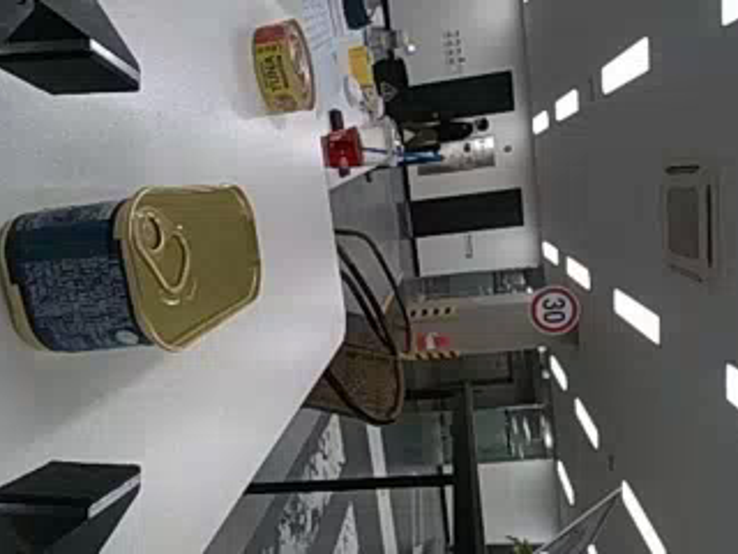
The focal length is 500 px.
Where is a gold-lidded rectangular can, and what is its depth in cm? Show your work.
Pixel: (192, 271)
Edges: (1, 275), (259, 264)
Size in the image = sqrt((259 - 1)**2 + (275 - 264)**2) = 258 px
Real size ~ 10.9 cm
Depth = focal length * real size / size in the image = 500 * 10.9 / 258 = 21.1 cm
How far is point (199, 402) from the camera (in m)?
0.274
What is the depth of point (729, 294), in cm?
333.3
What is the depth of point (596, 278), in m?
6.331
